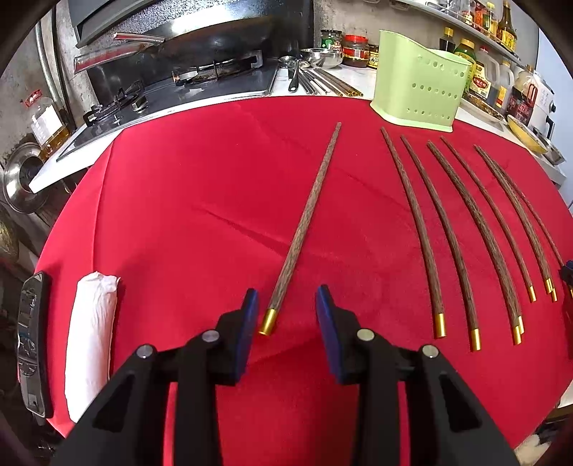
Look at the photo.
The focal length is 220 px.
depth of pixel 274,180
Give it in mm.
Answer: Pixel 274,180 sits about 191mm away.
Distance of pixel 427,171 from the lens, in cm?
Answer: The depth is 19.5cm.
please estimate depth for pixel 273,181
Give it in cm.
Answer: I'd estimate 19.0cm.
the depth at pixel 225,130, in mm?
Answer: The camera is 254mm from pixel 225,130.
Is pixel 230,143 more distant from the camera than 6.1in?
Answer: Yep
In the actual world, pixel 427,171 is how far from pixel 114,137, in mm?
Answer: It comes to 547mm.
